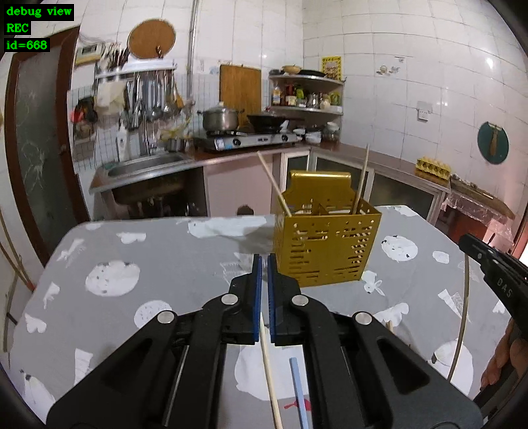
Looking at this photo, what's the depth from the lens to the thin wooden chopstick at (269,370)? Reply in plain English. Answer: It's about 183 mm away.
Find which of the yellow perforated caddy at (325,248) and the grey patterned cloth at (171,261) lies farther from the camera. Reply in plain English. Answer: The grey patterned cloth, by depth.
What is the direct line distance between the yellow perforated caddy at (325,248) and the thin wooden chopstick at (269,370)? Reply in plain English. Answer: They're about 182 mm apart.
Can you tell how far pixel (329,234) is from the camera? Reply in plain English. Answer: Somewhere near 268 mm.
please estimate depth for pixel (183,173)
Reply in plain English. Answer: It's 1068 mm away.
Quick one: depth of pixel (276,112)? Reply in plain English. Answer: Estimated at 1862 mm.
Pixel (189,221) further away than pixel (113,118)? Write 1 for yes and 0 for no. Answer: 0
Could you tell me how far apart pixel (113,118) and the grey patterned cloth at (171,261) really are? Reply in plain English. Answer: approx 1301 mm
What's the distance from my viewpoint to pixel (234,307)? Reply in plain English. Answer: It's 74 mm away.
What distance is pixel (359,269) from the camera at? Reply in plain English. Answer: Somewhere near 308 mm.
